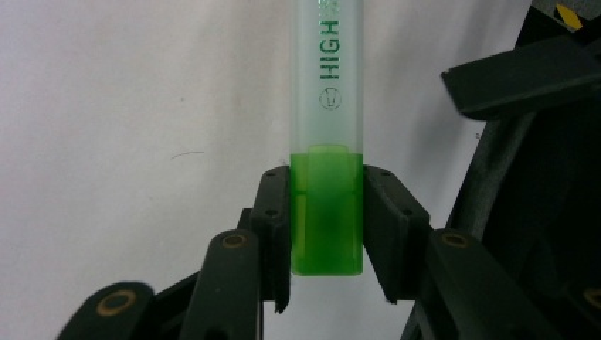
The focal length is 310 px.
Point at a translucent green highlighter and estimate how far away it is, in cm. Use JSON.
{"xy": [326, 140], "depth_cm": 8.6}
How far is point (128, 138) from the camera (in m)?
0.136
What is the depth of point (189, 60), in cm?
14.2
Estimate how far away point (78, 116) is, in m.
0.133
